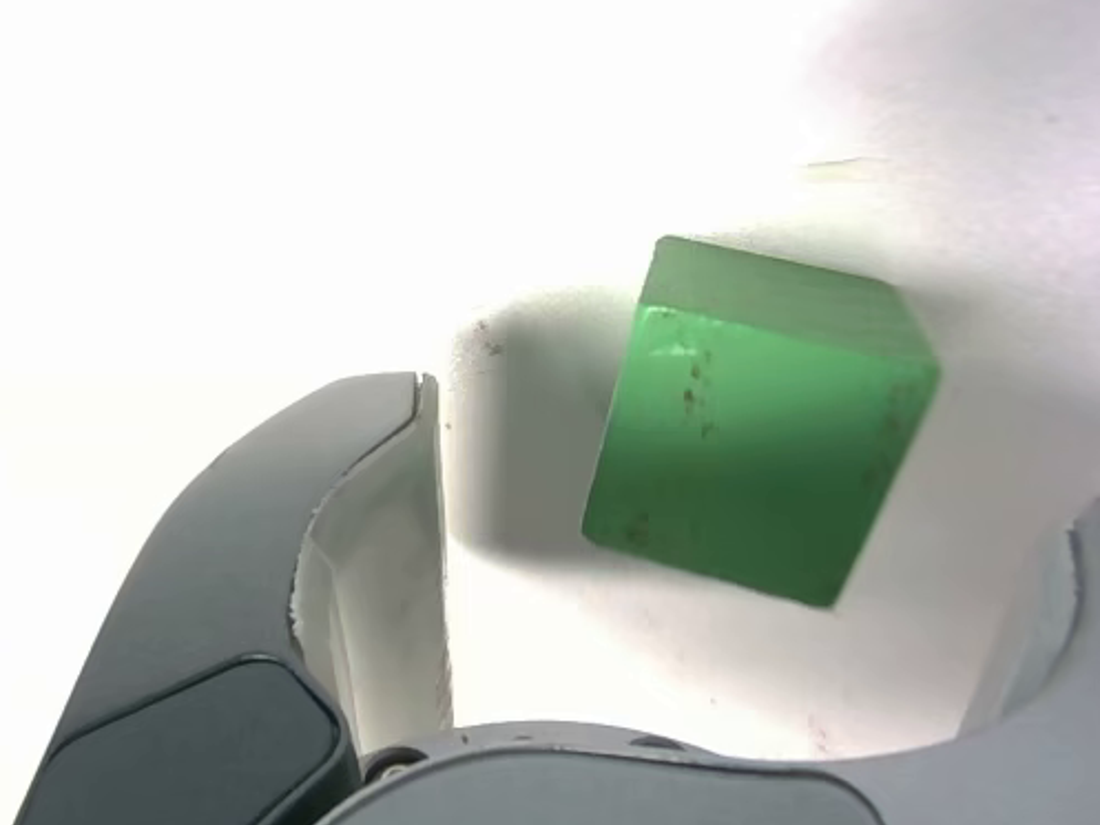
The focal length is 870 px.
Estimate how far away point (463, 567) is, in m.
0.195
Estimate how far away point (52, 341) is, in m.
0.200
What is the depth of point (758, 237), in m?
0.146
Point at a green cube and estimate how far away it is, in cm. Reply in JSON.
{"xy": [777, 379], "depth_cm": 11.8}
